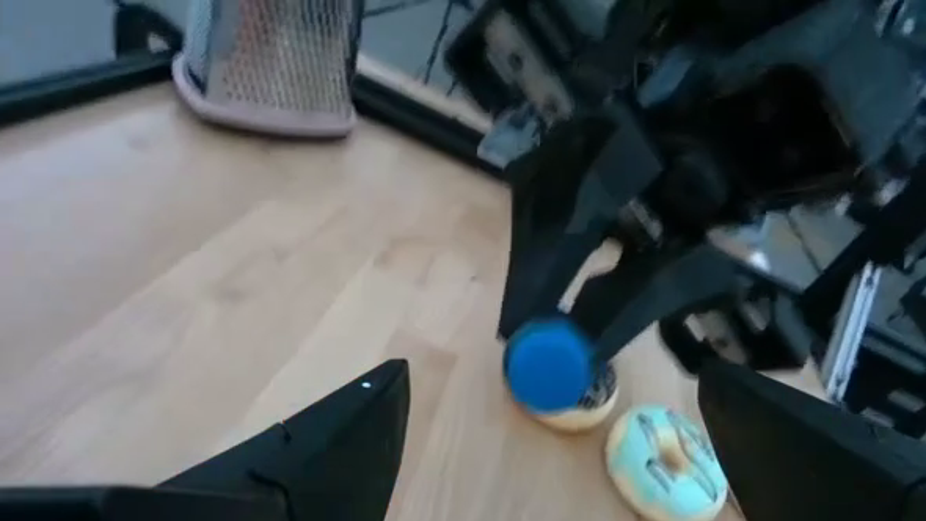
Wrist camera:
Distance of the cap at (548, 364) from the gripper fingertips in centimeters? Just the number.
0.4
